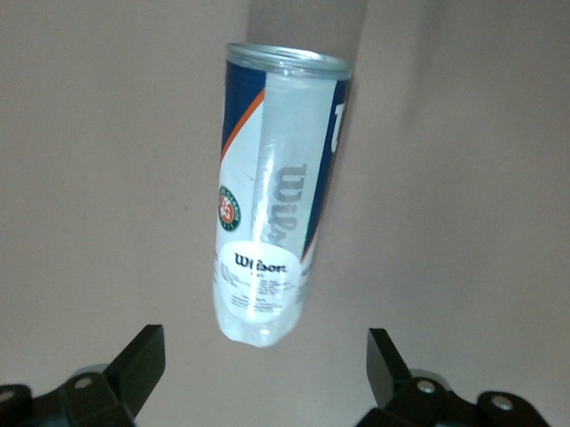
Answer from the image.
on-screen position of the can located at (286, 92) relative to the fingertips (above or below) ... above
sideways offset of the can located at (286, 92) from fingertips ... 1 centimetre to the right
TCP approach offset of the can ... 2 centimetres
